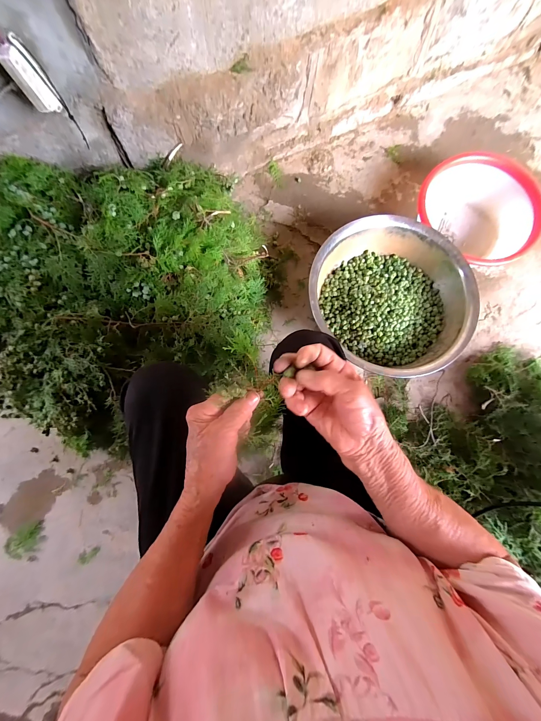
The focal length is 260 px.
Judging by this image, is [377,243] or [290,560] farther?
[377,243]

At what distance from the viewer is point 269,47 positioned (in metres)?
0.681

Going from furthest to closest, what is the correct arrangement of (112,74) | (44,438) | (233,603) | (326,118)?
(326,118), (44,438), (112,74), (233,603)

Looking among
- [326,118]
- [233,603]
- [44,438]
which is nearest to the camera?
[233,603]

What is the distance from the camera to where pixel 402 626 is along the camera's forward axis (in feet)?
0.605

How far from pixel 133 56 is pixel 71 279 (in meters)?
0.520

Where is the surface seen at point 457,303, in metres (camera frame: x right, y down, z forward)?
(0.534, -0.161, 0.751)

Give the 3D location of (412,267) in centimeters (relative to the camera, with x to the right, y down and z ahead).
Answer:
(44.9, -29.5, 83.3)

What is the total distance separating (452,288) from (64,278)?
1.035 m

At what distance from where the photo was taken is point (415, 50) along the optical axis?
2.758ft

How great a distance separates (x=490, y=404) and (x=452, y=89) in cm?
116.5

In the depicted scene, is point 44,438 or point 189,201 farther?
point 44,438

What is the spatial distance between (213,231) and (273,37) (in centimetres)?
52.5

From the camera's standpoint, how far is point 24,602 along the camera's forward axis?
68.2 centimetres

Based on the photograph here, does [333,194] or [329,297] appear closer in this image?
[329,297]

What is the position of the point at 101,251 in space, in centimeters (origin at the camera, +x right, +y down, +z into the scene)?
(-39.4, -25.3, 61.2)

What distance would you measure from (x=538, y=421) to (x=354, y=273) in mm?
636

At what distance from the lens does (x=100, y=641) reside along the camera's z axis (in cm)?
23.7

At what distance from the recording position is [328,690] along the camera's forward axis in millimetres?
175

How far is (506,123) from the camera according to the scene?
0.975m

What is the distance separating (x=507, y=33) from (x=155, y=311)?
59.51 inches

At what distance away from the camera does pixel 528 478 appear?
66.6 cm

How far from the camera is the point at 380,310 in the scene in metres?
0.755
